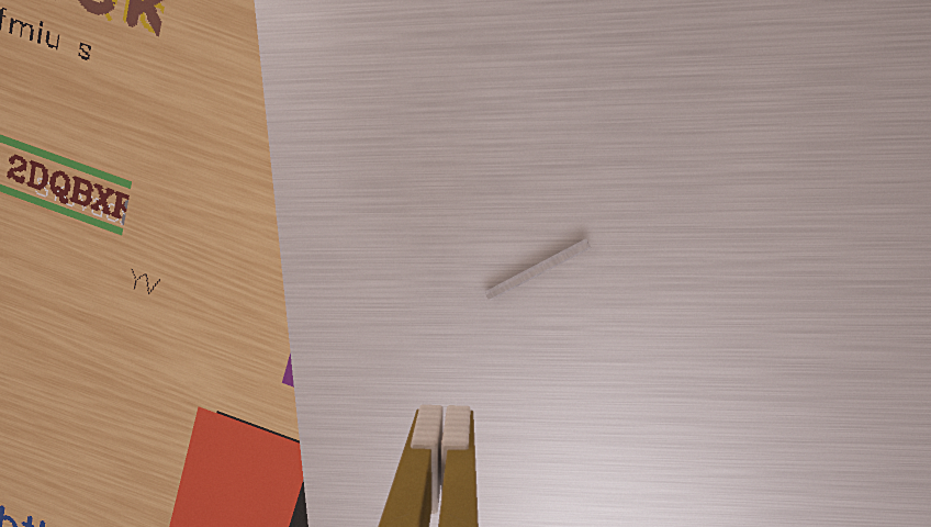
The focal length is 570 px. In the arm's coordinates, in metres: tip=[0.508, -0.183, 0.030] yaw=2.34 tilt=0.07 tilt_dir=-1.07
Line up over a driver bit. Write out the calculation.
Driver bit: at (538, 269)
Spot straight below the gripper: (464, 363)
Gap right in the image ≈ 0.025 m
Gap up in the image ≈ 0.036 m
Image right, in the arm's axes = (cos(yaw), sin(yaw)) = (cos(2.34), sin(2.34)) = (-0.696, 0.718)
Image up, in the arm's axes = (-sin(yaw), cos(yaw)) = (-0.718, -0.696)
Move = gap right * image right + gap up * image up = 0.025 * (-0.696, 0.718) + 0.036 * (-0.718, -0.696) = (-0.043, -0.007) m
New position = tip + move = (0.508, -0.183) + (-0.043, -0.007) = (0.465, -0.190) m
Distance to move = sqrt((-0.043)^2 + (-0.007)^2) = 0.044 m
Lined up before moving (within 0.02 m)? 0.044 >= 0.02, so no
